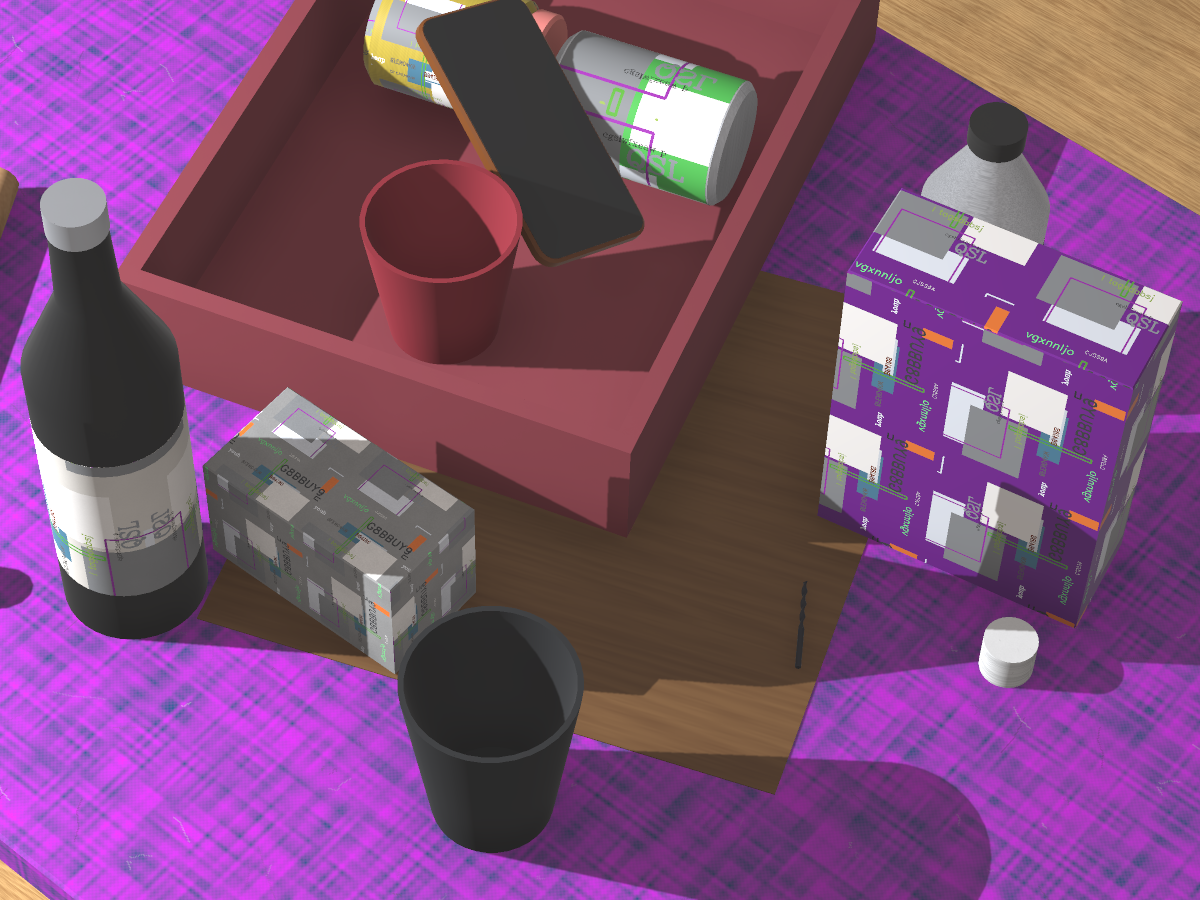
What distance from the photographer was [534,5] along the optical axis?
1890 mm

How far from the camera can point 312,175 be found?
189.0 cm

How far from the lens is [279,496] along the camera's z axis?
1661 millimetres

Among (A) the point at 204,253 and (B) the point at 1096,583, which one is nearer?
(B) the point at 1096,583

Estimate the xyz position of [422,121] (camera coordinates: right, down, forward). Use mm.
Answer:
(-104, -193, 1917)

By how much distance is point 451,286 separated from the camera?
5.692 feet

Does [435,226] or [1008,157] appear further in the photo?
[435,226]

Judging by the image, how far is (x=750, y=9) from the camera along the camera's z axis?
1972mm

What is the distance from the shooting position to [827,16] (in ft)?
6.402

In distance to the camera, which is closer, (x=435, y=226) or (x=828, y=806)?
(x=828, y=806)

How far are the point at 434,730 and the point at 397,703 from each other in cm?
6.0

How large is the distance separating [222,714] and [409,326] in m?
0.247

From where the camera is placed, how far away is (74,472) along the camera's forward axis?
5.203 feet

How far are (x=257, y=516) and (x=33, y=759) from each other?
167 millimetres

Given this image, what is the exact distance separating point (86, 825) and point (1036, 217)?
576 millimetres

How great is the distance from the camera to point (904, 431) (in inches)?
65.40

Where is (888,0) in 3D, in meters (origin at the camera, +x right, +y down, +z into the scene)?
(0.274, -0.427, 3.097)
